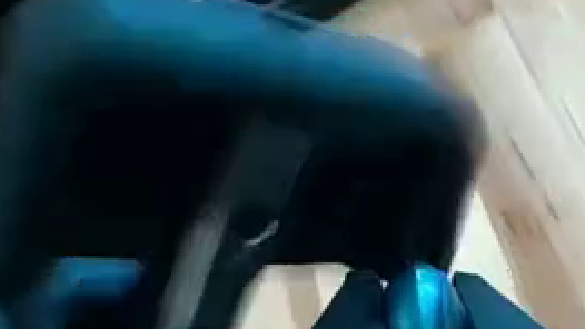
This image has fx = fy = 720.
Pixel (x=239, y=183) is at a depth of 9.4 cm.
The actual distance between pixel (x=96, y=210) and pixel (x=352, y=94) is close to 3.5 cm.
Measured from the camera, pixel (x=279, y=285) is 38.4 cm away.
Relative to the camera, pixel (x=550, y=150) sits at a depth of 32.6 cm.
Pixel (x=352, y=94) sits 9.5 cm from the camera.
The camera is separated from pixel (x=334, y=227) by 10.6 cm.
